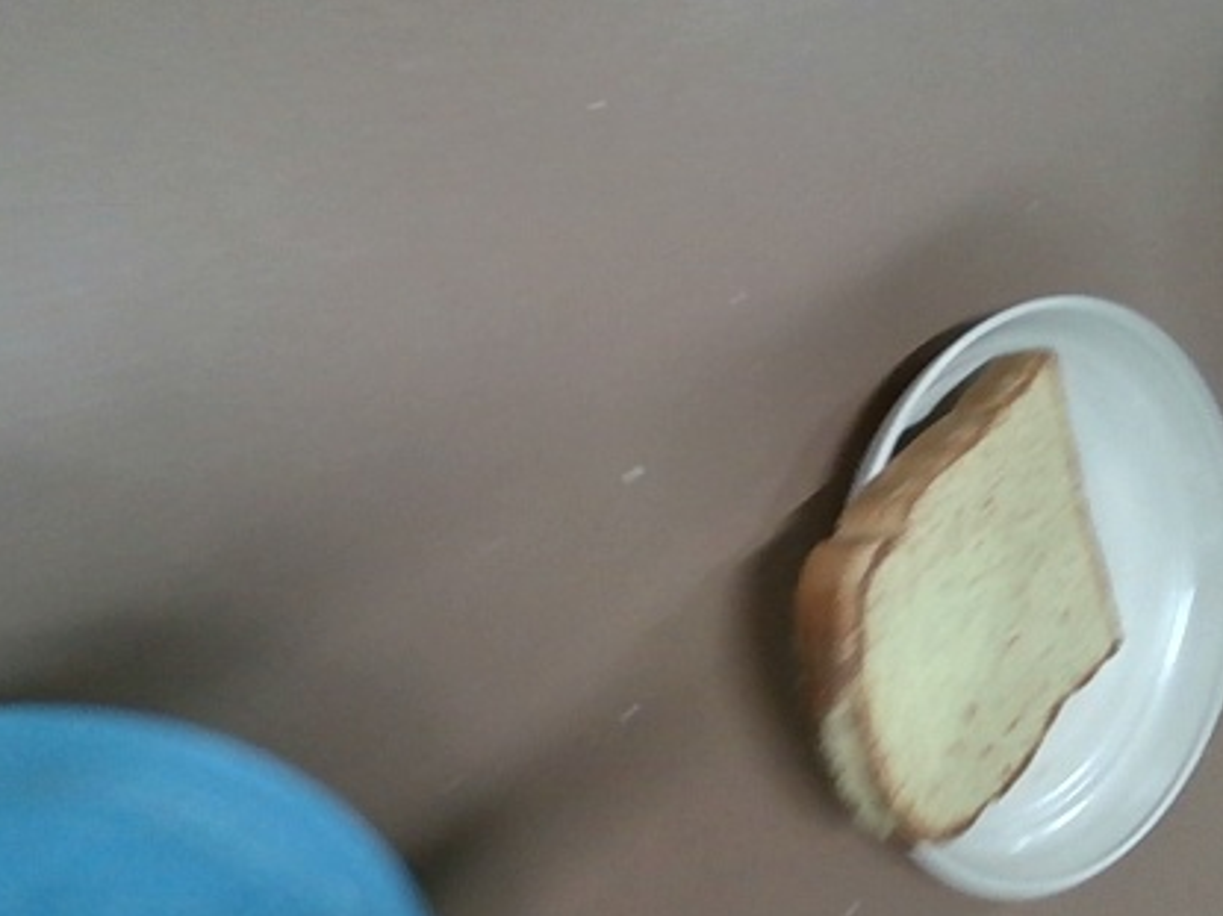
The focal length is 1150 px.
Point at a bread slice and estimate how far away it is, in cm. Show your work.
Pixel: (959, 611)
Edge pixels: (913, 443), (998, 795)
Size in pixels = √((998 − 913)² + (795 − 443)²) = 362 px
Physical size ≈ 11.0 cm
Distance from the camera = focal length × physical size / size in pixels = 1150 × 11.0 / 362 = 34.9 cm
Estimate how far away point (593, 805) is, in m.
0.32
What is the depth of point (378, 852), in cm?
26.2
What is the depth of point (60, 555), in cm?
24.7
